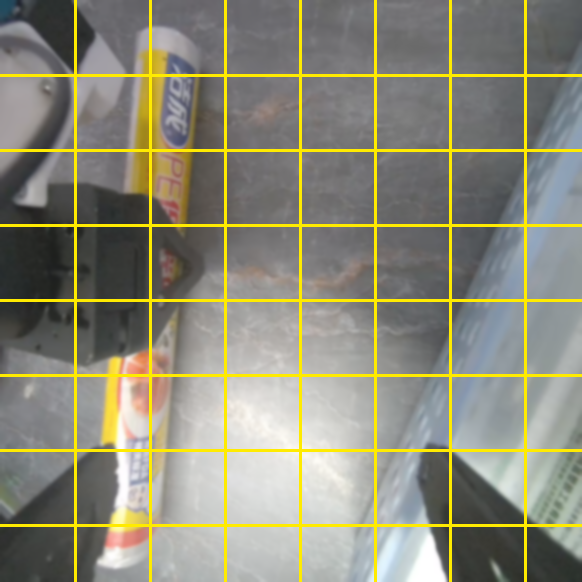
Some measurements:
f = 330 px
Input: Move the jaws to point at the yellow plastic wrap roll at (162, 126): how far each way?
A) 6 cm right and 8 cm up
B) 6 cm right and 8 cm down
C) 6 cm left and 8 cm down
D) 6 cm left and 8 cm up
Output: D
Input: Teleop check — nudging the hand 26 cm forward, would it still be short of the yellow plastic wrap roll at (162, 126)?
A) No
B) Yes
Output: A
